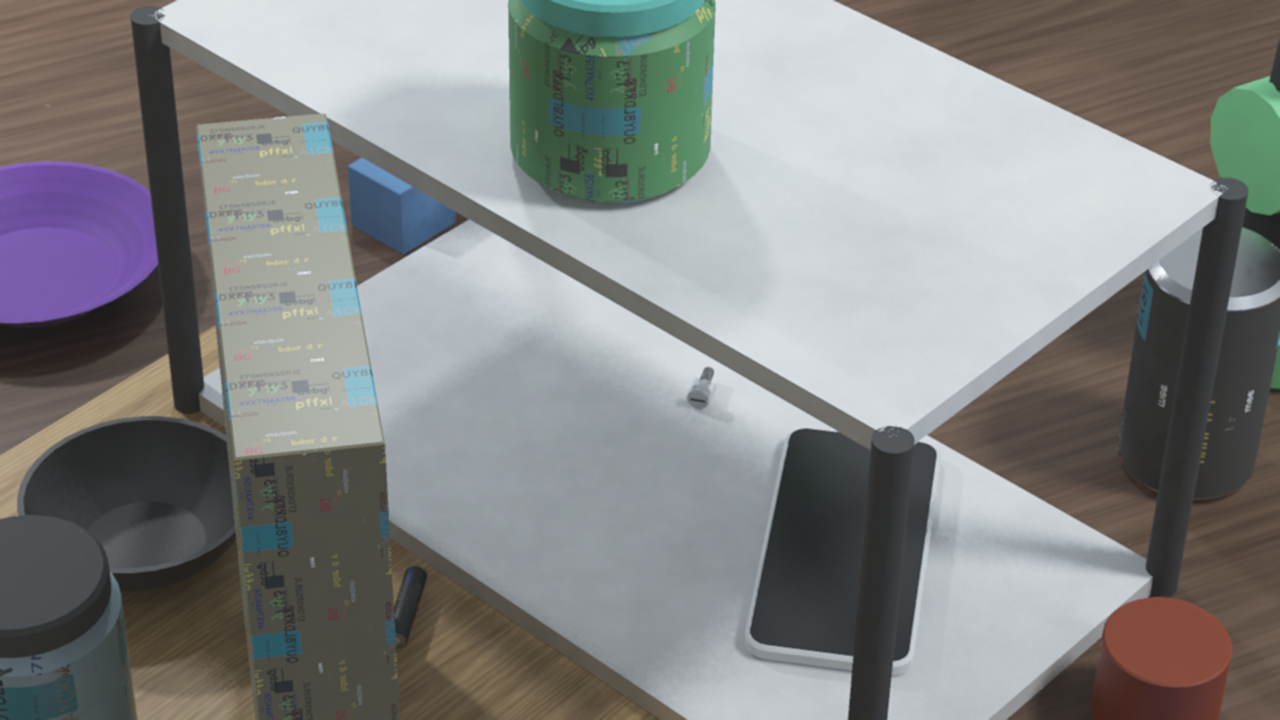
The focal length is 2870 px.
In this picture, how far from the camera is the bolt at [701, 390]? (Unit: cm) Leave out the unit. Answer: 139
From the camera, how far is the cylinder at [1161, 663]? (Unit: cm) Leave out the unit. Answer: 122
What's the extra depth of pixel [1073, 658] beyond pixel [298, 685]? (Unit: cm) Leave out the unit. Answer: 24
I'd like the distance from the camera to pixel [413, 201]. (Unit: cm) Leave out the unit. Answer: 150
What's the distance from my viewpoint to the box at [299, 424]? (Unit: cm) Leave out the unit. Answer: 99
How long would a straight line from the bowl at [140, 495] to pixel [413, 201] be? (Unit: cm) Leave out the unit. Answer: 24
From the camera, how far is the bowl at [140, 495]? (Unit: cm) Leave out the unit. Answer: 135
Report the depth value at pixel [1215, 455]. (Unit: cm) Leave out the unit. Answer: 135
